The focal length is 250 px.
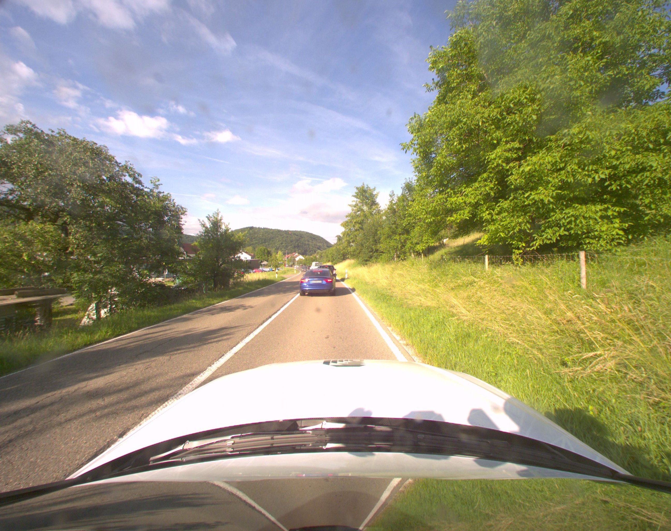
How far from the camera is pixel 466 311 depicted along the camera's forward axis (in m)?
5.55

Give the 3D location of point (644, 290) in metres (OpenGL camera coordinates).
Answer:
(5.12, -0.43, -4.22)

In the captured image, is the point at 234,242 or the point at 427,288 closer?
the point at 427,288

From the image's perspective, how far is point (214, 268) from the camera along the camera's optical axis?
1574cm

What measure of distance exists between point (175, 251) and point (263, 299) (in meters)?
4.07

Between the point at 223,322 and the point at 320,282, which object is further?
the point at 320,282

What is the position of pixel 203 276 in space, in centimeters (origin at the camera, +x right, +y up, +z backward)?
(-812, -74, -1495)

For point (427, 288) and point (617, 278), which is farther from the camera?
point (427, 288)

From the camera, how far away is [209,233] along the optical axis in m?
16.7

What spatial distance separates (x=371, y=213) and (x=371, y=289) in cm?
3029

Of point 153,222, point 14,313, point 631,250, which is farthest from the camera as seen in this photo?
point 153,222

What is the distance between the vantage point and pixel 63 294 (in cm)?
775

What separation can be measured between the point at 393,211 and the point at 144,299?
70.5 feet

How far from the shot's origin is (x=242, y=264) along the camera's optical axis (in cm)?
1805

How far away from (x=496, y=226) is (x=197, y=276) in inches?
592

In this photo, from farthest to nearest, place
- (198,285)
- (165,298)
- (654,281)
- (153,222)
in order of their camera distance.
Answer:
1. (198,285)
2. (165,298)
3. (153,222)
4. (654,281)

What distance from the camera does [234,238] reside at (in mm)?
16702

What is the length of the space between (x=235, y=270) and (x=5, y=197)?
364 inches

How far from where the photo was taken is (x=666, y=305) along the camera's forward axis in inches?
136

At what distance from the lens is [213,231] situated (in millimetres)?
16843

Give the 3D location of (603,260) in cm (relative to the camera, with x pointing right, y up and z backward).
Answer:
(790, 11, -754)

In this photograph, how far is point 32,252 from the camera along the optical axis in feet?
18.5

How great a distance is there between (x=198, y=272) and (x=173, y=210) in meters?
3.98
